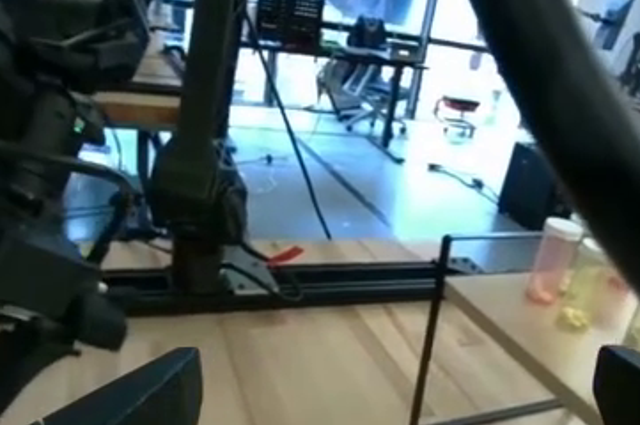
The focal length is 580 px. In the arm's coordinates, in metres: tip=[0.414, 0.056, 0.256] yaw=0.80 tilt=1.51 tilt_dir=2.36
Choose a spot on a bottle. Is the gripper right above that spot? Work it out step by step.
Bottle: pixel (561, 229)
Where the gripper would land: below the image
Gap right in the image ≈ 0.145 m
Gap up in the image ≈ 0.298 m
Image right, in the arm's axes = (cos(yaw), sin(yaw)) = (cos(0.80), sin(0.80)) = (0.697, 0.717)
Image up, in the arm's axes = (-sin(yaw), cos(yaw)) = (-0.717, 0.697)
Move = gap right · image right + gap up · image up = 0.145 · (0.697, 0.717) + 0.298 · (-0.717, 0.697) = (-0.113, 0.312) m
Target = tip + move = (0.414, 0.056) + (-0.113, 0.312) = (0.301, 0.368) m
Length of the move = √((-0.113)² + 0.312²) = 0.332 m
Lined up (within 0.02 m)? 0.332 ≥ 0.02, so no
